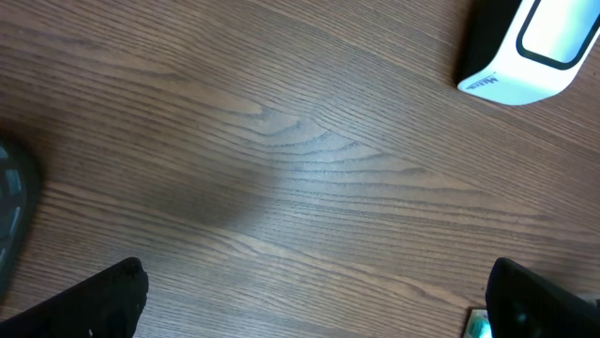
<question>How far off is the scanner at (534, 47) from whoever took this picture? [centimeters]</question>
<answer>26.9 centimeters</answer>
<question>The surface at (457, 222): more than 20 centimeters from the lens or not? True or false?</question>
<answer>true</answer>
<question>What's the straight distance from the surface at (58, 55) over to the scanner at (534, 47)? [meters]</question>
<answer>0.413 meters</answer>
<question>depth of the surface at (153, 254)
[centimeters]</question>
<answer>27.8 centimeters</answer>
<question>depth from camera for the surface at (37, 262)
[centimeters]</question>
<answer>26.0 centimeters</answer>
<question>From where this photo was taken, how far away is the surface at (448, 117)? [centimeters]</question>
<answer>33.0 centimeters</answer>
